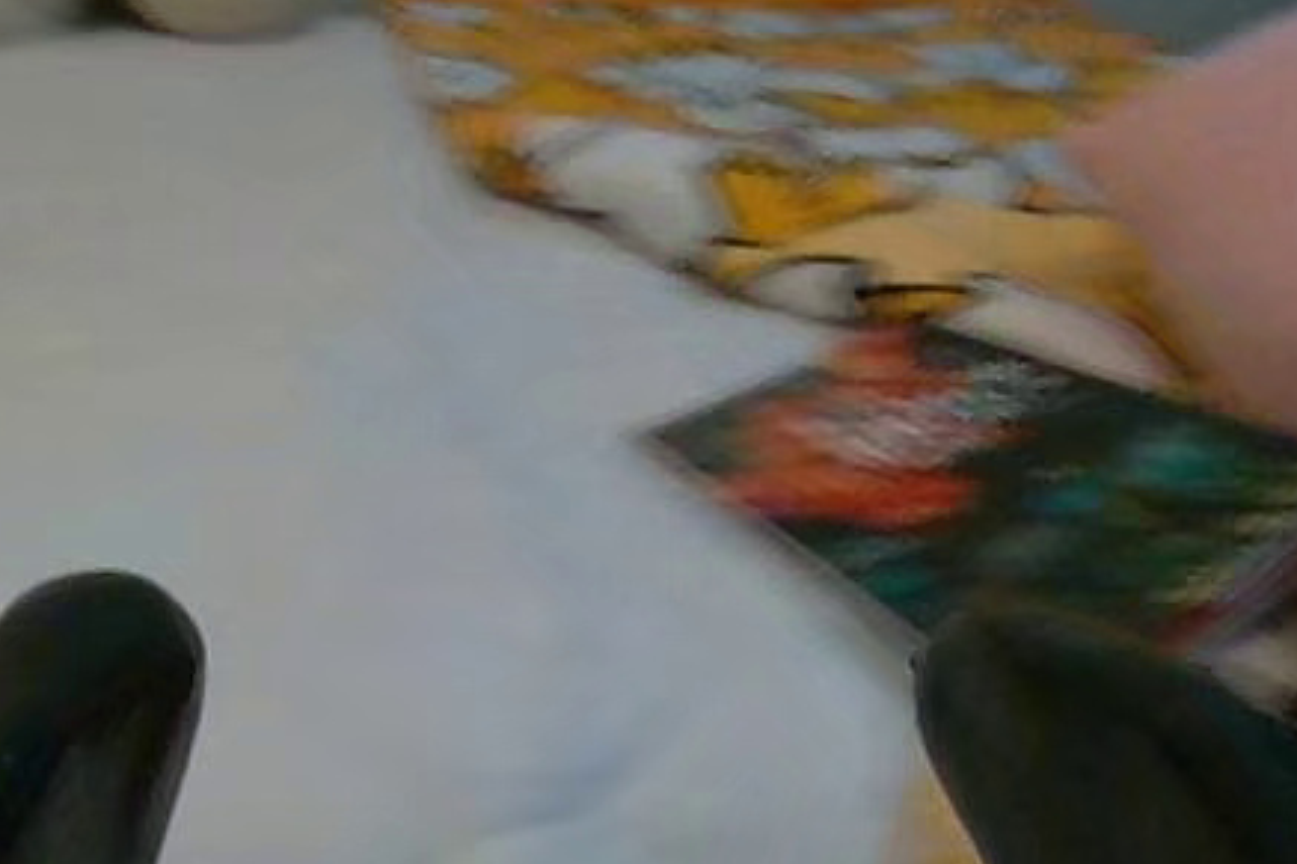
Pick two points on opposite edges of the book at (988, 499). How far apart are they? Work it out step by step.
Actual size ≈ 21.6 cm
Edge pixels: (699, 410), (1289, 592)
Apparent size = √((1289 - 699)² + (592 - 410)²) = 617 px
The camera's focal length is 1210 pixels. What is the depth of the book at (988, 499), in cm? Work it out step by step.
Distance from the camera = focal length · actual size / apparent size = 1210 · 21.6 / 617 = 42.4 cm
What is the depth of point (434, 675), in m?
0.369
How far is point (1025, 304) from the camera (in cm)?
54.4
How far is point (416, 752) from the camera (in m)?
0.346
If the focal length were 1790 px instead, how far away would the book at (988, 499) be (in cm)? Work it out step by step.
Distance from the camera = focal length · actual size / apparent size = 1790 · 21.6 / 617 = 62.7 cm
